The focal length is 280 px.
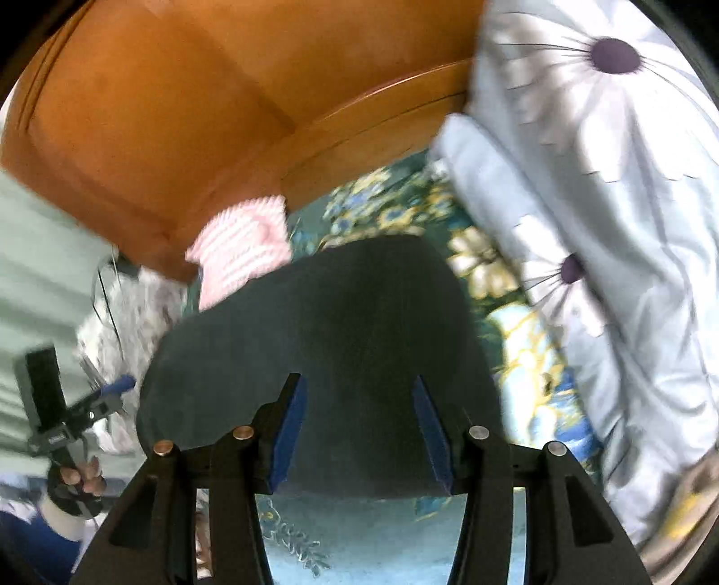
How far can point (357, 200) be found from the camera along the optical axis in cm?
39.1

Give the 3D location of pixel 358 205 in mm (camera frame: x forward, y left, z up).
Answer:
(387, 0, 151)

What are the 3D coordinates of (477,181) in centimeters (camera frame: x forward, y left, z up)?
(24.7, -12.3, 13.2)

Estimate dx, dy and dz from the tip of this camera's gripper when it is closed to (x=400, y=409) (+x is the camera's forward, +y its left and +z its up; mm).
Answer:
(66, -30, -39)

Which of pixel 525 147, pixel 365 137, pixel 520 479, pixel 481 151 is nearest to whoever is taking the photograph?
pixel 520 479

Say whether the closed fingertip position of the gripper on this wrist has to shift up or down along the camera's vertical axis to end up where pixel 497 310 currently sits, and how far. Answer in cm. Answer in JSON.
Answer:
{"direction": "up", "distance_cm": 3.4}

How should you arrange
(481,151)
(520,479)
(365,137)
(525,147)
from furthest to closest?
(365,137) > (481,151) > (525,147) > (520,479)

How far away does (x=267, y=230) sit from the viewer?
1.341 ft

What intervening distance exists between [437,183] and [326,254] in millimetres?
195

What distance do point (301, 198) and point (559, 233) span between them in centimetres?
38.0

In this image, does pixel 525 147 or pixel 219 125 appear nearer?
pixel 525 147

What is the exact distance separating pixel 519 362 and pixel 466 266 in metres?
0.121

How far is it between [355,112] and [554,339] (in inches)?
14.23

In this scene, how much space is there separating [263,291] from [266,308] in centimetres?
2.2

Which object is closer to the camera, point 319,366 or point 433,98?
point 319,366

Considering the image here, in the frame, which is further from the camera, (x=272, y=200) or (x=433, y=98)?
(x=272, y=200)

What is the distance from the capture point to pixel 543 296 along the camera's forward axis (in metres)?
0.214

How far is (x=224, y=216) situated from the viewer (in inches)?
16.18

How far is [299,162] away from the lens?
363mm

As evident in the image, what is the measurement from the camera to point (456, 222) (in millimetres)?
313

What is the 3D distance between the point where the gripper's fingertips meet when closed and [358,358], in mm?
92

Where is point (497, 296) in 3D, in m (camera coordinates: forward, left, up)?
(0.268, -0.147, 0.012)

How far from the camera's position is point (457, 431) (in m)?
0.077

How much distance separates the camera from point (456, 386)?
184mm

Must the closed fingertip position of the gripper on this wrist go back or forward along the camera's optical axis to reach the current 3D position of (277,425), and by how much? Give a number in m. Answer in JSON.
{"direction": "back", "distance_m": 0.049}

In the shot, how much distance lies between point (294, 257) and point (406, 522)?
15.23 inches

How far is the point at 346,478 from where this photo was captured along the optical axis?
195mm
